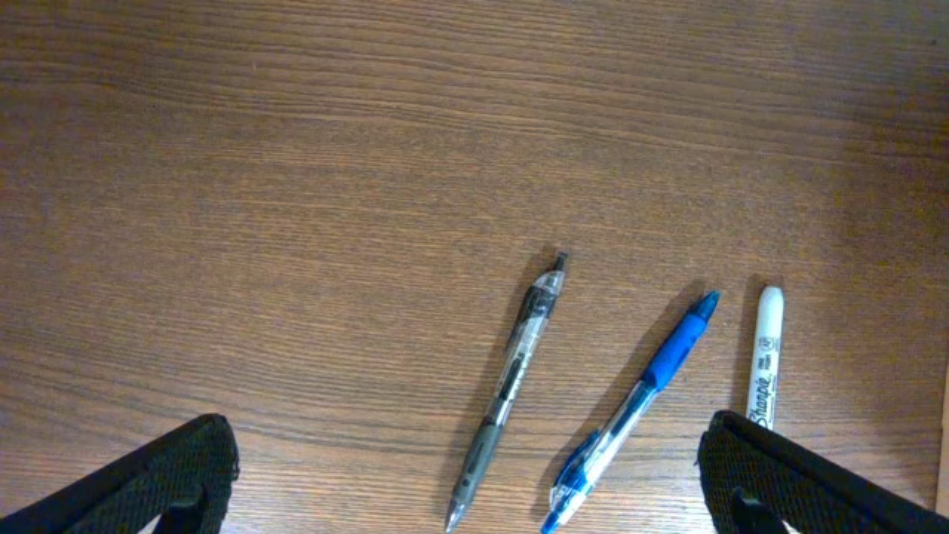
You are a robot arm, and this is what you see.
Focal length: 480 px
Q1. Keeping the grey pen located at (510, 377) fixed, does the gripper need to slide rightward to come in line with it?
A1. yes

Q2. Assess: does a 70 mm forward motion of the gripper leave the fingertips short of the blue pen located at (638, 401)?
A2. yes

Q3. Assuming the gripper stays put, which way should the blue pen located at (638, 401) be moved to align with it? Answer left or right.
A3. left

